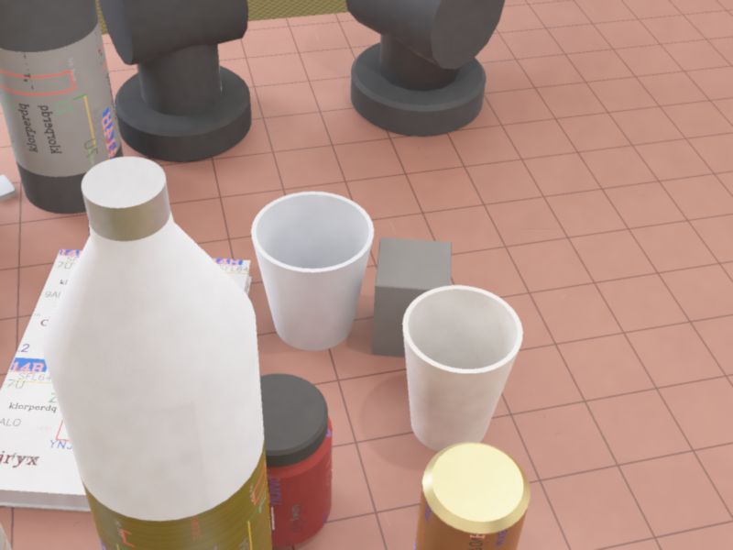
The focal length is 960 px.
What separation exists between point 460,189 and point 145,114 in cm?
29.0

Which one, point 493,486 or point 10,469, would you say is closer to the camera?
point 493,486

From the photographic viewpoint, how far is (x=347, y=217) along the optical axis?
694 millimetres

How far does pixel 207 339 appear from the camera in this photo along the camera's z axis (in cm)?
37.6

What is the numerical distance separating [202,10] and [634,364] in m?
0.445

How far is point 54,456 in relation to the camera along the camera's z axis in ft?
2.001

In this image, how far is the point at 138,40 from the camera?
77.6cm

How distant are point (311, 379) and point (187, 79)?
31.0 centimetres

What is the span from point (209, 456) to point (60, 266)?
381 millimetres

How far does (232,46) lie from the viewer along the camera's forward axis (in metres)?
1.013

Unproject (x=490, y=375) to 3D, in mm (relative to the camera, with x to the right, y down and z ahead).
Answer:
(75, 60, 576)

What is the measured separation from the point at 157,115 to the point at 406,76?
0.231 m

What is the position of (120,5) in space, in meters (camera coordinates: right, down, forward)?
(-0.198, -0.217, 0.767)

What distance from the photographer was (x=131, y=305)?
35.9cm

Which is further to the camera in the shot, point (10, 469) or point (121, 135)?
point (121, 135)

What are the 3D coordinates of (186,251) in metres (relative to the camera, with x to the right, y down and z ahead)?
(-0.070, -0.009, 0.370)

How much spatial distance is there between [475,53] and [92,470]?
593 millimetres

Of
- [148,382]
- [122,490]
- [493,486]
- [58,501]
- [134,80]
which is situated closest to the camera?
[148,382]

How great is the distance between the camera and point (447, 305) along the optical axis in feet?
2.060

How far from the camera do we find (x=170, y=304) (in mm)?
364

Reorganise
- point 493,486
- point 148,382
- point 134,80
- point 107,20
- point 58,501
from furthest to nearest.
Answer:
point 134,80 → point 107,20 → point 58,501 → point 493,486 → point 148,382

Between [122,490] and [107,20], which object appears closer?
[122,490]

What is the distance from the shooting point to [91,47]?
730mm
